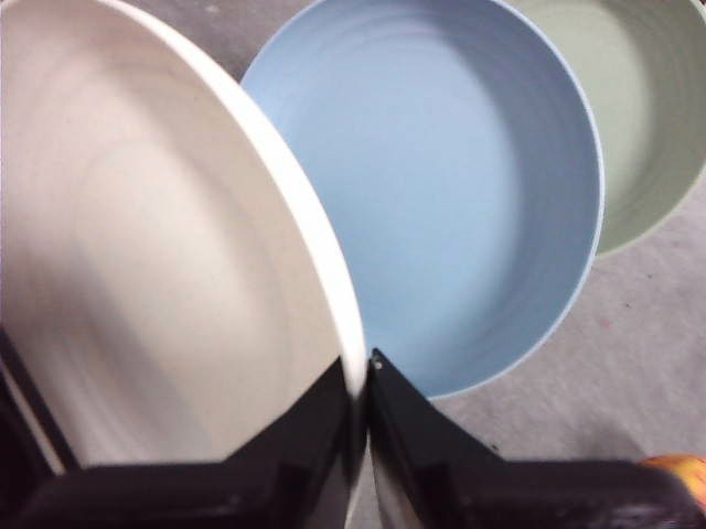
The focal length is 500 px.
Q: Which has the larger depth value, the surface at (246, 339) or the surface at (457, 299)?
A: surface at (457, 299)
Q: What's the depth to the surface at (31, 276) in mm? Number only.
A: 193
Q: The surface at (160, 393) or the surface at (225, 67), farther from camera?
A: surface at (225, 67)
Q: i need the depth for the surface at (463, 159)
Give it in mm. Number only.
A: 239
